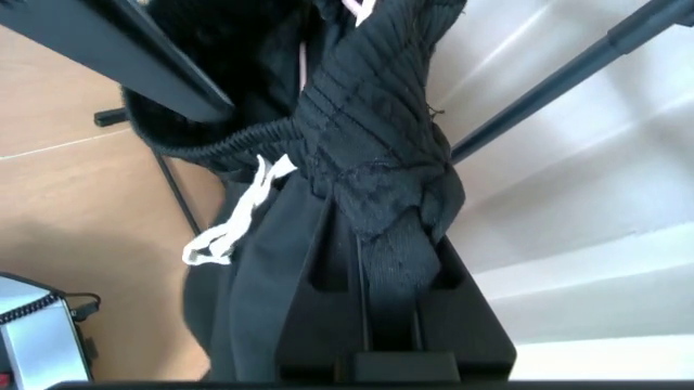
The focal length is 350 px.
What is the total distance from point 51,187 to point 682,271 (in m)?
1.43

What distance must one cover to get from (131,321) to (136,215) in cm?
32.5

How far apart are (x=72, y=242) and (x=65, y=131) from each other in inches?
14.70

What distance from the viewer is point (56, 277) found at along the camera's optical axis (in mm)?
939

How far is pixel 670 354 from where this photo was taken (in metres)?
0.49

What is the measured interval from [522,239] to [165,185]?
1090 mm

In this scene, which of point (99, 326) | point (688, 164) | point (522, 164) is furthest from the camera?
point (99, 326)

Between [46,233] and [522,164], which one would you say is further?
[46,233]

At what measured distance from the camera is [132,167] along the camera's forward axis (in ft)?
3.82

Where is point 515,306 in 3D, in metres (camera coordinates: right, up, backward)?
(0.337, -0.221, -0.686)

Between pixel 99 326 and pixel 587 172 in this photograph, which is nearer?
pixel 587 172

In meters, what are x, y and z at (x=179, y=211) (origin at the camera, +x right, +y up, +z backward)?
(-0.555, -0.059, -1.170)

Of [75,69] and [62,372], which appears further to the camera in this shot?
[75,69]

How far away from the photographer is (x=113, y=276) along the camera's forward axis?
1.00 m

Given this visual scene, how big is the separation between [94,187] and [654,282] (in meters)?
1.36

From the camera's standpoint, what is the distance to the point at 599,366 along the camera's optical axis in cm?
58.4

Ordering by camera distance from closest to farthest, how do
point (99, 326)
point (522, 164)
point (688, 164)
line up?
point (688, 164), point (522, 164), point (99, 326)

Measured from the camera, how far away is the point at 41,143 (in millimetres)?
1057

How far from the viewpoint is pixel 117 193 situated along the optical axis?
3.628 ft

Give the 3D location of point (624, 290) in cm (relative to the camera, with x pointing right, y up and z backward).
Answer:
(41.3, -14.4, -51.1)

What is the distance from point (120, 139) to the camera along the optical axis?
3.875 feet

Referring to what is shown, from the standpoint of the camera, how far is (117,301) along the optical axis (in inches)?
38.70

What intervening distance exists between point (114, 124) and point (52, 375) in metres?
0.82
